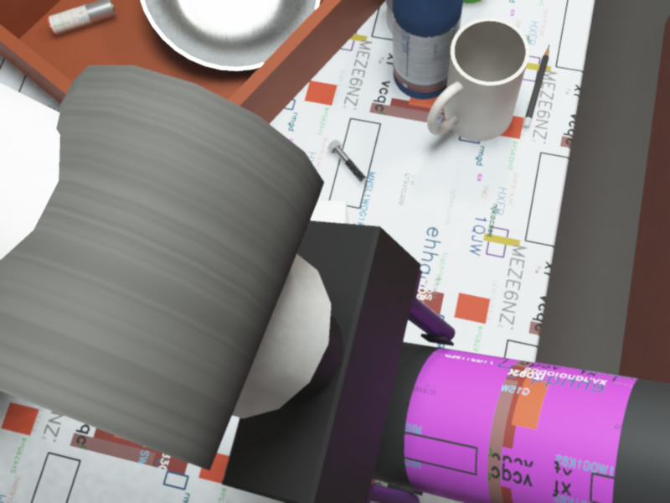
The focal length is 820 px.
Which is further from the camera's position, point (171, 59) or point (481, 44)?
point (171, 59)

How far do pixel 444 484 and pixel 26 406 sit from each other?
46.7 cm

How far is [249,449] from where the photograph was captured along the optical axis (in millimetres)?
354

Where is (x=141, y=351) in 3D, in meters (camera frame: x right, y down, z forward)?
(-0.052, 0.027, 0.220)

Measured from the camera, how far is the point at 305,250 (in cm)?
37.7

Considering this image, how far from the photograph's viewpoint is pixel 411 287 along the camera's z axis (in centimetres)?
40.1

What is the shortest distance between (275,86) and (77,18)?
249 millimetres

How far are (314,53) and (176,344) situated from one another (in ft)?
2.124

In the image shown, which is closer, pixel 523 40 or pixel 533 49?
pixel 523 40

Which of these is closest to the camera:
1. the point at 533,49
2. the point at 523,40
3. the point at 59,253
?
the point at 59,253

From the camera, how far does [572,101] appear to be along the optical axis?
32.84 inches

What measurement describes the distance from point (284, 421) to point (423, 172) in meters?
0.505

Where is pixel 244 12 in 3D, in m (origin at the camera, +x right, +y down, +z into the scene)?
(-0.098, -0.256, 0.882)

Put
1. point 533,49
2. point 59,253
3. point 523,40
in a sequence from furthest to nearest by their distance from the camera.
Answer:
1. point 533,49
2. point 523,40
3. point 59,253

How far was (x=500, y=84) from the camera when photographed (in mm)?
724

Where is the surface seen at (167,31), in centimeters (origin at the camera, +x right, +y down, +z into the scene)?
(-17.2, -22.5, 84.2)

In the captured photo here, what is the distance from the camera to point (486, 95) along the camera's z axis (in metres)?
0.741

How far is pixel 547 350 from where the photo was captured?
1.543 m

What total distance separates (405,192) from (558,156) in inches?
6.13

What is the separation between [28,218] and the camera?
0.230 m

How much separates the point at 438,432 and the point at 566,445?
7.0 centimetres

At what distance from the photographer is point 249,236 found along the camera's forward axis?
0.241 m

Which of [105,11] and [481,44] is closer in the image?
[481,44]
